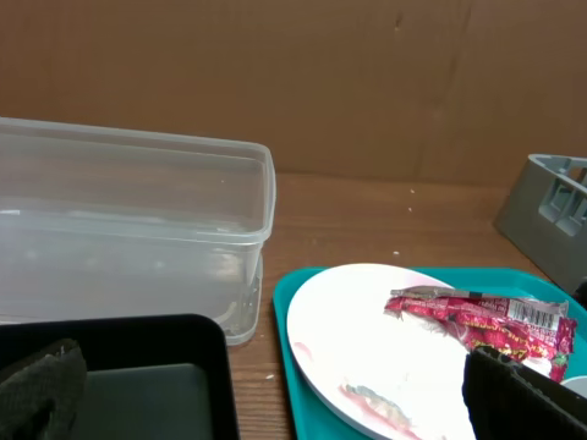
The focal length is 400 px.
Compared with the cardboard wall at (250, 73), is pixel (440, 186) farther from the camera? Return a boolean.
True
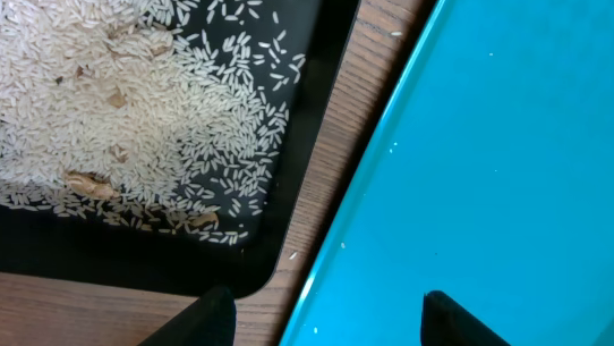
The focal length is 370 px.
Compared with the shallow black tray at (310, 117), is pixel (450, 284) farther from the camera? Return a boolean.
True
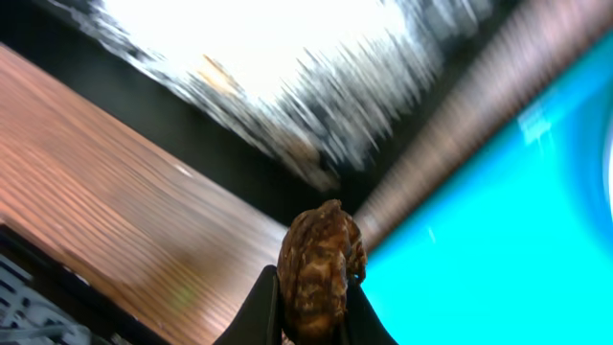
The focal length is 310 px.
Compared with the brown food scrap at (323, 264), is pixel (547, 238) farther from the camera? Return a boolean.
True
